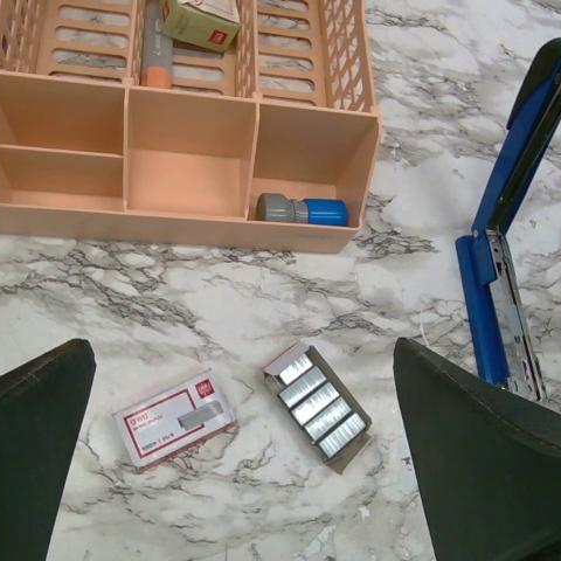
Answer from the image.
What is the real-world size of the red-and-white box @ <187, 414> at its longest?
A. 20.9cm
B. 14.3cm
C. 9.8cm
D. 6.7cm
D.
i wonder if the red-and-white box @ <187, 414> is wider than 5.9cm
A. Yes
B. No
B.
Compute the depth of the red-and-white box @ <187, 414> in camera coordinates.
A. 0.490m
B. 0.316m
B.
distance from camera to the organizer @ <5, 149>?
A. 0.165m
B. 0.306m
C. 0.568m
B.
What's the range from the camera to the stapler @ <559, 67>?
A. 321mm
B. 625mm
A.
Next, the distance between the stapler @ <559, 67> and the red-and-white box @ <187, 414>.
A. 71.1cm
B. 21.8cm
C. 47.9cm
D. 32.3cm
D.
